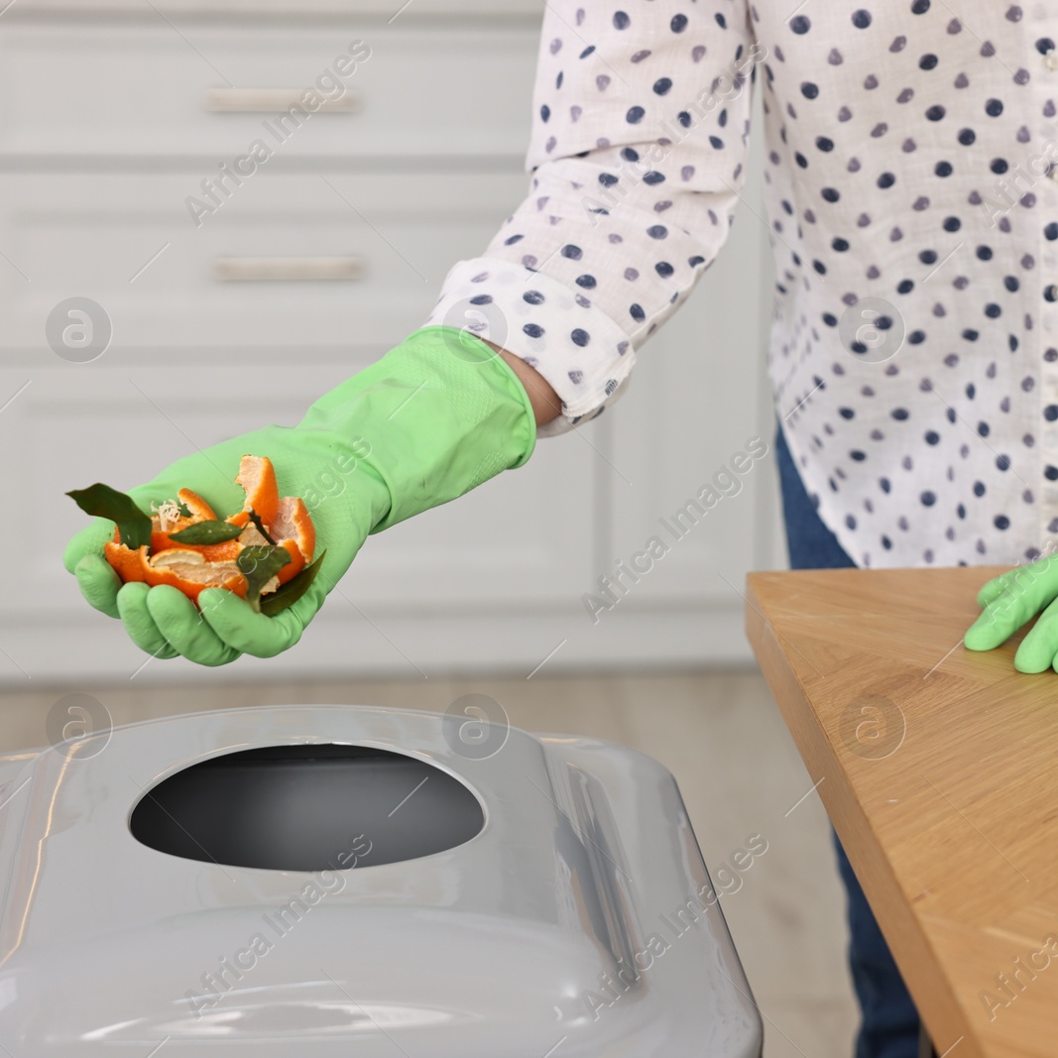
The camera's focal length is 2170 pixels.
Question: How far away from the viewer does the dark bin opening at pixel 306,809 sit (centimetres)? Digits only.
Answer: 101.5

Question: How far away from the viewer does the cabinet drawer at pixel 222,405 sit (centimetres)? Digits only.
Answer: 229.3

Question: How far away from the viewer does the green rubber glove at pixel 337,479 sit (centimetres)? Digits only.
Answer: 105.3

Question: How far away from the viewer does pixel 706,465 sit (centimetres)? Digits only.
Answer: 240.2

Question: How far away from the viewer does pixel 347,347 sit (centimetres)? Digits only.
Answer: 229.5

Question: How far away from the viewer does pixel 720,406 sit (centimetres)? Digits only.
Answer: 238.5

